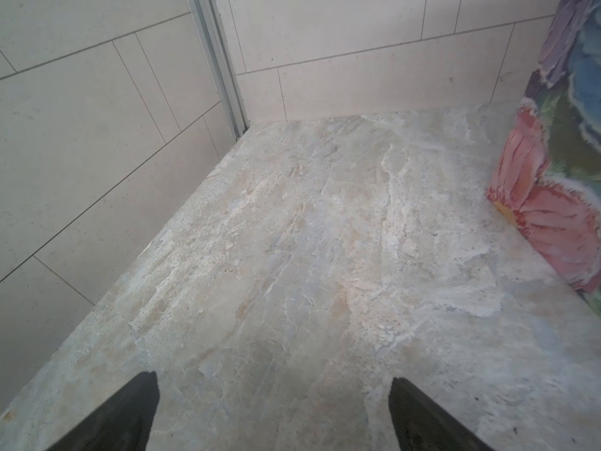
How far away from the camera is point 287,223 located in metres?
0.260

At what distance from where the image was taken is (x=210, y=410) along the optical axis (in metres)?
0.146

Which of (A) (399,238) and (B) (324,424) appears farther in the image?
(A) (399,238)

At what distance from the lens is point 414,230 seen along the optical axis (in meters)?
0.225

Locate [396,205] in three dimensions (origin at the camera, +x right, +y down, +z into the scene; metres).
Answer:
(0.089, -0.017, 0.251)

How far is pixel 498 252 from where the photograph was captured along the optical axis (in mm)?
197

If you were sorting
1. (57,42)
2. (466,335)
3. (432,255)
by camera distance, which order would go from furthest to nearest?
1. (57,42)
2. (432,255)
3. (466,335)

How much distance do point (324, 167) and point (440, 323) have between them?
0.210 m

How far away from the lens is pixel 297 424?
0.136 metres

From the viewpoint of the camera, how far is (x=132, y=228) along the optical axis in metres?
0.318

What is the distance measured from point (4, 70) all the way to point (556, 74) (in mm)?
412

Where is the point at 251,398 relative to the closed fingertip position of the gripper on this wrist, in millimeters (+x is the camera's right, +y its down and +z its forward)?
(-20, 44, 57)

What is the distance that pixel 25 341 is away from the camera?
0.711 feet

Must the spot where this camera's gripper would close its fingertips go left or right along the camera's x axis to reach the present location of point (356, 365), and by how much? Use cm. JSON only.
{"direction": "right", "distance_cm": 4.4}

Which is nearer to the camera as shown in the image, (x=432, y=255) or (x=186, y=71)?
(x=432, y=255)

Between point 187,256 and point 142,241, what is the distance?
0.439 ft

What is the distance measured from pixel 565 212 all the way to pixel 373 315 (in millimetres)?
124

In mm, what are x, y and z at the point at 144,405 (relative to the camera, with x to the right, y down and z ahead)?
(-49, 52, 72)

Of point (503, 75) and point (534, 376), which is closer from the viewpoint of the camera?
point (534, 376)

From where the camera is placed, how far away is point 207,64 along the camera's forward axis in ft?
1.414

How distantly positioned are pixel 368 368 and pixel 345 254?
8.7cm

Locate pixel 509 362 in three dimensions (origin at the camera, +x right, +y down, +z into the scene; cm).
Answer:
(11.3, 7.0, 14.6)

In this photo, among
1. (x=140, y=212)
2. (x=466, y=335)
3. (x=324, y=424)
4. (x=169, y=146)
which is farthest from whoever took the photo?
(x=169, y=146)

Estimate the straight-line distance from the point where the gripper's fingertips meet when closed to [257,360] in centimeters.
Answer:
8.2

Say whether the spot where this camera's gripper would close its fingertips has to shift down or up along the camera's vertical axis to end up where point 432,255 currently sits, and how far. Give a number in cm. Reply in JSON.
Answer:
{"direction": "up", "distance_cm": 3.3}

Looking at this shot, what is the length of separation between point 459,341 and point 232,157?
1.141 ft

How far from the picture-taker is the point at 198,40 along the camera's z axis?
0.409 metres
